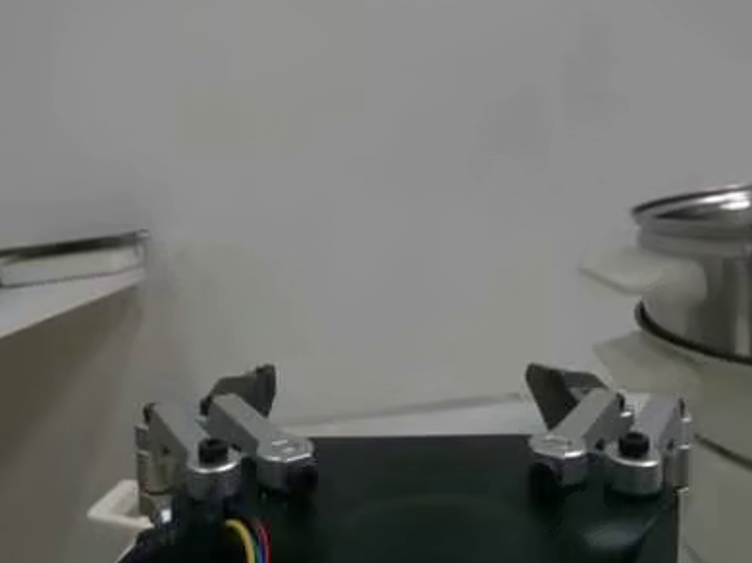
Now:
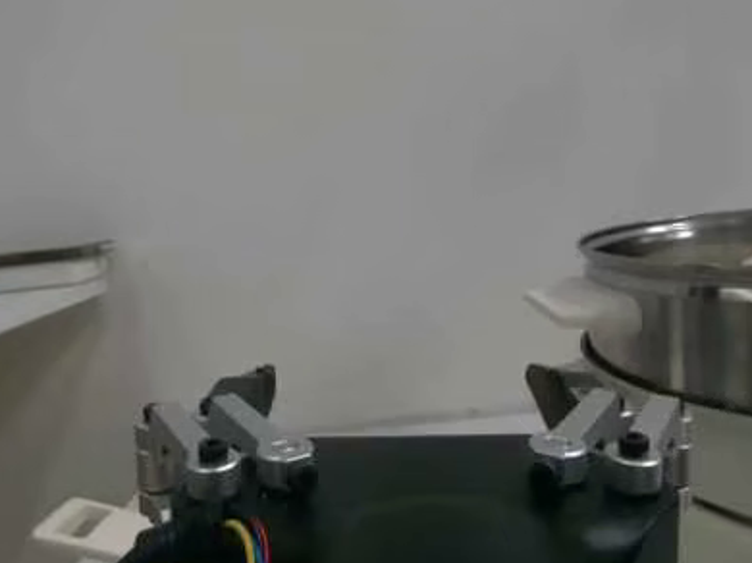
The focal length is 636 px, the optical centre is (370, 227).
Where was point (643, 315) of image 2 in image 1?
[707, 278]
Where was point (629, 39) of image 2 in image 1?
[666, 9]
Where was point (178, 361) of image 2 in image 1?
[215, 348]
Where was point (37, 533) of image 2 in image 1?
[92, 513]
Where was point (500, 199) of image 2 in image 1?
[536, 177]
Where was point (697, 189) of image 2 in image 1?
[740, 162]
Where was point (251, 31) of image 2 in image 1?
[280, 15]
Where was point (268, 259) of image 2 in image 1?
[303, 244]
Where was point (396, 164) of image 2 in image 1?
[429, 145]
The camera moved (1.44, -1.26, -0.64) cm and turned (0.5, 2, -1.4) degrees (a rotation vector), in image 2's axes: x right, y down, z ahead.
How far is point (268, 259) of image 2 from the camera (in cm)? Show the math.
Match in image 1: (303, 244)
Lens distortion: small
With the camera's turn undone = (303, 244) rotated by (-0.5, -2, 1.4) degrees = (280, 248)
Disparity in x = 280 - 268 = 12 px
Pixels from centre = 280 - 370 = -90 px
Depth = (focal length * move right - pixels from centre * move ahead) / disparity = (636 * 1.44 - (-90) * (-0.64)) / 12 = (915.84 - 57.6) / 12 = 858.24 / 12 = 71.5 cm
